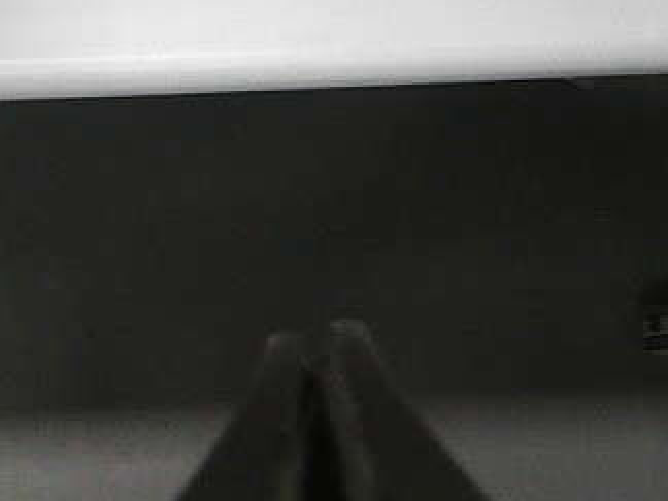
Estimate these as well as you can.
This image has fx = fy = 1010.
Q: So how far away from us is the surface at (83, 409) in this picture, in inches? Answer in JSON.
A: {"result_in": 43.4}
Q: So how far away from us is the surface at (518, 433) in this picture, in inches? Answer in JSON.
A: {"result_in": 43.1}
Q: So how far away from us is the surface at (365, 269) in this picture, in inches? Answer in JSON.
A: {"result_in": 44.5}
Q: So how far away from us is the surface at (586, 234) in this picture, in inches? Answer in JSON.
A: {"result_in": 44.7}
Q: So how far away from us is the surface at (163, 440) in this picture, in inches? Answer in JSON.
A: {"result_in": 43.2}
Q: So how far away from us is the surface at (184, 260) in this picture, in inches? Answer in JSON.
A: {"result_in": 44.7}
